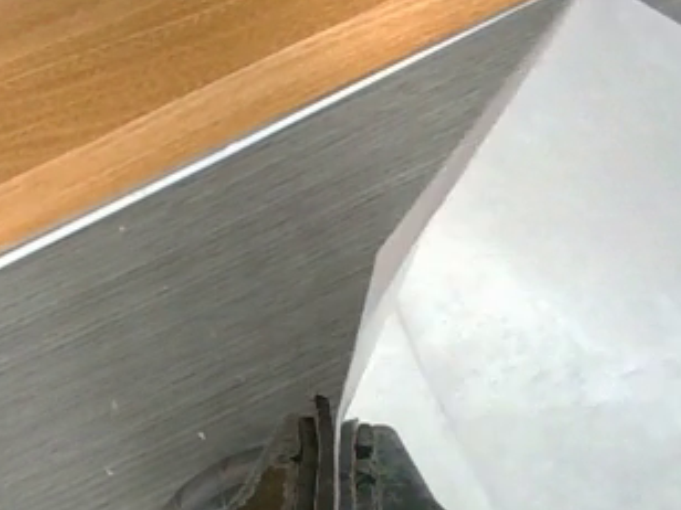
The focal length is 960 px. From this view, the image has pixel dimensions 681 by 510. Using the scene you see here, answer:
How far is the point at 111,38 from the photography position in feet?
1.11

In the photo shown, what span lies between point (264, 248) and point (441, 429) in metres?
0.20

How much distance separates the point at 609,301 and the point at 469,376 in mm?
25

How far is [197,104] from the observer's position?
337mm

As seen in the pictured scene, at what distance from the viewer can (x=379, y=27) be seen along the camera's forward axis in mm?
343

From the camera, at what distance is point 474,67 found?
1.167ft

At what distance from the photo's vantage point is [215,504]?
12.40 inches

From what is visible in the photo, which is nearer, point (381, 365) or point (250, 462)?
point (381, 365)

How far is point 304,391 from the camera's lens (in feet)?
1.12

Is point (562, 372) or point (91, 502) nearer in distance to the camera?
point (562, 372)

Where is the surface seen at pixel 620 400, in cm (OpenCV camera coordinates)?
(4.5, 2.3, 15.0)

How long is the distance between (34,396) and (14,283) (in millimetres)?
41

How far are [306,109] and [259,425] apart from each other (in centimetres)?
11.4

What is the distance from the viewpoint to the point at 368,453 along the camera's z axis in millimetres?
123

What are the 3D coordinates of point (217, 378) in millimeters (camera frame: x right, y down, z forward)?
(-44, 45, 339)

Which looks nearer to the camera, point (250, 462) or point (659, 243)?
point (659, 243)

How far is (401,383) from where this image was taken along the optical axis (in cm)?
15.5

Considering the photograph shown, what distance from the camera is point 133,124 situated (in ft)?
1.10

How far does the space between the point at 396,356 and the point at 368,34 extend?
209 mm

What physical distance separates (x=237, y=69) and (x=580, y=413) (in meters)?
0.22

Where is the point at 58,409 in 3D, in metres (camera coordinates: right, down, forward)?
(-0.100, 0.055, 0.336)
